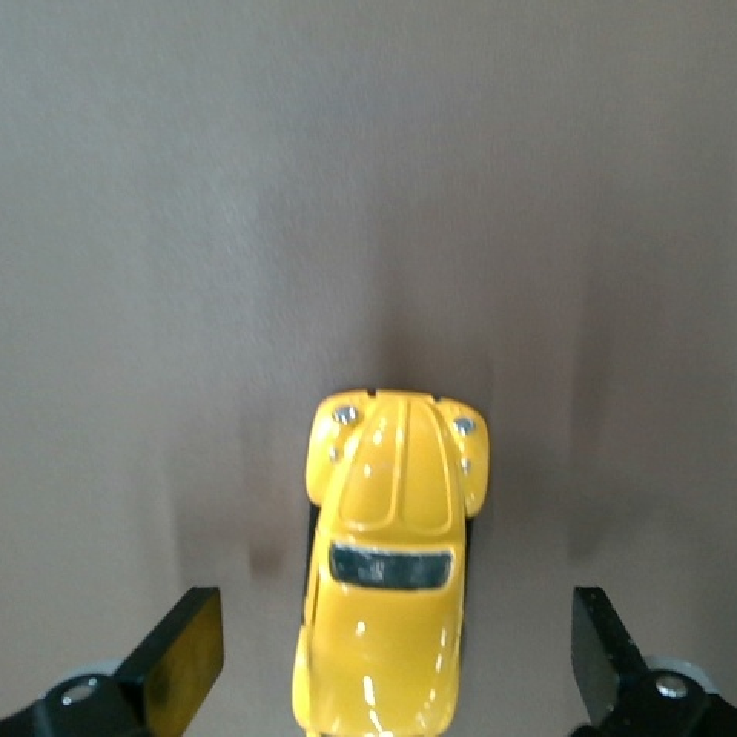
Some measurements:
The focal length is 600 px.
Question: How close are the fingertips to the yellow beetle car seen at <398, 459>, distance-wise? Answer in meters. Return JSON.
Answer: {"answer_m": 0.046}

